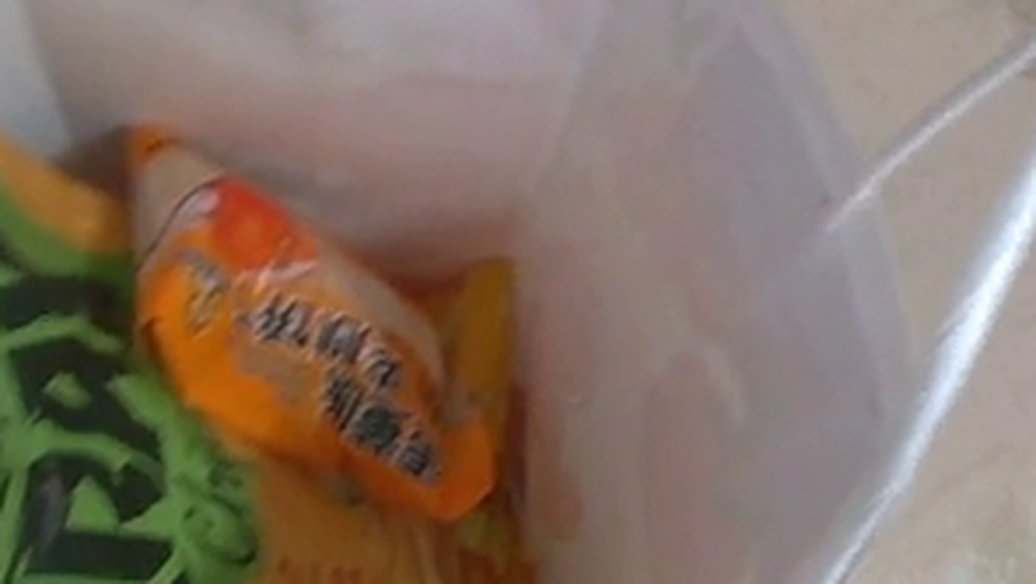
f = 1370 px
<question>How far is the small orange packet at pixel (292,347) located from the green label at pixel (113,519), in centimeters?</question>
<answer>Around 5.8 cm.</answer>
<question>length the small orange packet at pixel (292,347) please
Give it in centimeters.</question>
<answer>It comes to about 9.3 cm.</answer>
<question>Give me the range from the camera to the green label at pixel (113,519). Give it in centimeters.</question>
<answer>Maybe 22.7 cm.</answer>
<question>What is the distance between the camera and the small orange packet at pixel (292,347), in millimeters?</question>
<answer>Depth: 277 mm.</answer>
